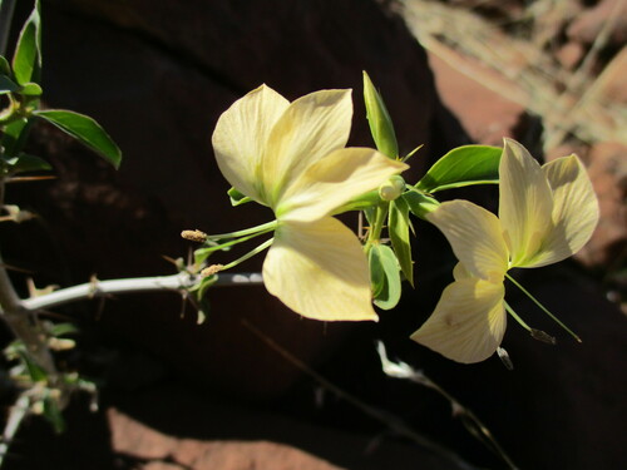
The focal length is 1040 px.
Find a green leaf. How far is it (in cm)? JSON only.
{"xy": [84, 132], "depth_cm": 20.6}
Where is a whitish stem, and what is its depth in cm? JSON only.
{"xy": [134, 287], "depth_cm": 21.1}
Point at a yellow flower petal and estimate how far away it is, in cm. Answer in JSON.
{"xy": [523, 203], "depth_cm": 17.2}
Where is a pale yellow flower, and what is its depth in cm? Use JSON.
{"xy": [305, 196], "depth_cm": 16.6}
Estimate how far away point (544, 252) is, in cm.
17.9
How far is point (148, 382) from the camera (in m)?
0.312
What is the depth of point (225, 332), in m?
0.299
